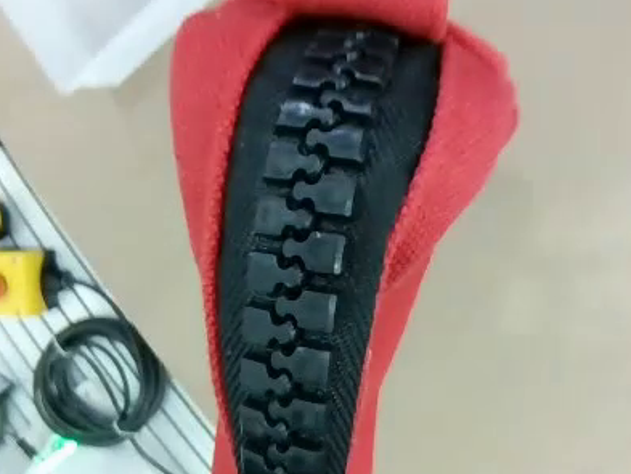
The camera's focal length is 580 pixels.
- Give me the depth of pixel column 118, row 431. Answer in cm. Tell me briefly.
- From where the picture was taken, pixel column 118, row 431 is about 58.8 cm away.
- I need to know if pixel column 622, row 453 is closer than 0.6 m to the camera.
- yes
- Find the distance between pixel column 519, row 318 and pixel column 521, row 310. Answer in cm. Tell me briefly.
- The 3D distance between pixel column 519, row 318 and pixel column 521, row 310 comes to 0.6 cm.
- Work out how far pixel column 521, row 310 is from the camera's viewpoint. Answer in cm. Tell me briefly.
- The range from the camera to pixel column 521, row 310 is 41.2 cm.
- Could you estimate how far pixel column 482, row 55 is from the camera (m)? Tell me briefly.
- From the lens, pixel column 482, row 55 is about 0.092 m away.
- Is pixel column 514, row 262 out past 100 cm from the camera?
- no
